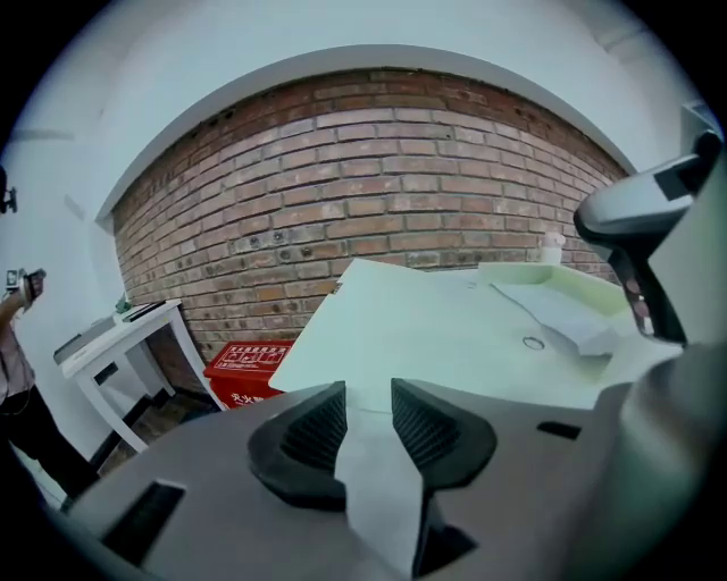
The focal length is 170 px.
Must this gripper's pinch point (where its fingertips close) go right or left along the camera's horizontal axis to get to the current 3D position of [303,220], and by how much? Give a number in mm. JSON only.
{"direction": "left", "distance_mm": 198}

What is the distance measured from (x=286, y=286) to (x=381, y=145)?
1.733 ft

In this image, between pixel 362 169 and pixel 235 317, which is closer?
pixel 362 169

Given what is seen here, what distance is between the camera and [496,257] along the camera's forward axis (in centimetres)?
50.9

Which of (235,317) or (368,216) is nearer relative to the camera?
(368,216)

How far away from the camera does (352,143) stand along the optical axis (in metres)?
0.406

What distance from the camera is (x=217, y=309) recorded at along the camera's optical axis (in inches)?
22.29

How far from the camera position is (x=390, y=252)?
1.673ft

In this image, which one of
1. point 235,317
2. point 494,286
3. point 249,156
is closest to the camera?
point 494,286

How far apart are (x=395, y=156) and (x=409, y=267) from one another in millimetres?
340

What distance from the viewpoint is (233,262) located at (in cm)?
51.2

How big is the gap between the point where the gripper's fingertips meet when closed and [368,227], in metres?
0.449

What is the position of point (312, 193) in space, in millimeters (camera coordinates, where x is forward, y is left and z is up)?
(453, 160, 293)

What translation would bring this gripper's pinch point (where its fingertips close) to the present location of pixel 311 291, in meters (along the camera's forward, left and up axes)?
(0.435, 0.189, 0.057)

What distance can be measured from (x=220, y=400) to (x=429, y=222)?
0.975 meters

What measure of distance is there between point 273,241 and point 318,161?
281 mm

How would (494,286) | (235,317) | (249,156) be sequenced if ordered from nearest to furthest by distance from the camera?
(494,286), (249,156), (235,317)

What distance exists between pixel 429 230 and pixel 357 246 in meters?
0.227

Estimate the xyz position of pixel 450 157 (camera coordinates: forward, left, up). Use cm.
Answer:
(41.2, -25.4, 41.4)

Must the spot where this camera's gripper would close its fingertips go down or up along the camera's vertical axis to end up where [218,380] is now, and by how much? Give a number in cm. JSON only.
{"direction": "down", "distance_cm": 24.5}

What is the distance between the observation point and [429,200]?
0.458 m

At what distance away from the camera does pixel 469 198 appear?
45.1 centimetres

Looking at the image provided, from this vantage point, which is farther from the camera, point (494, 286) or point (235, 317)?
point (235, 317)

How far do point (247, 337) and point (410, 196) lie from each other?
0.788 meters

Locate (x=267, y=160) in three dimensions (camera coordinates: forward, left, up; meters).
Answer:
(0.413, 0.311, 0.414)

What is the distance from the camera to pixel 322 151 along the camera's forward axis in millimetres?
412

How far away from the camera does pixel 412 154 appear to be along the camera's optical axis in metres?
0.415
